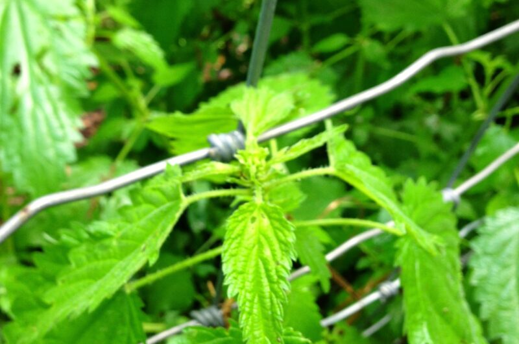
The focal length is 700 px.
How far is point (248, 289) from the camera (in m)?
0.23
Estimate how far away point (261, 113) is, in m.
0.27
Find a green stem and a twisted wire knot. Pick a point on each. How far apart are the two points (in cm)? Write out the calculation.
Green stem: pixel (348, 223), depth ≈ 27.8 cm
Twisted wire knot: pixel (226, 145), depth ≈ 26.2 cm
Offset across the image ≈ 5.7 cm
Depth offset = 27.8 - 26.2 = 1.6 cm
Total distance = sqrt(offset across the image^2 + depth offset^2) = sqrt(5.7^2 + 1.6^2) = 5.9 cm
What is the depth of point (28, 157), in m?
0.37
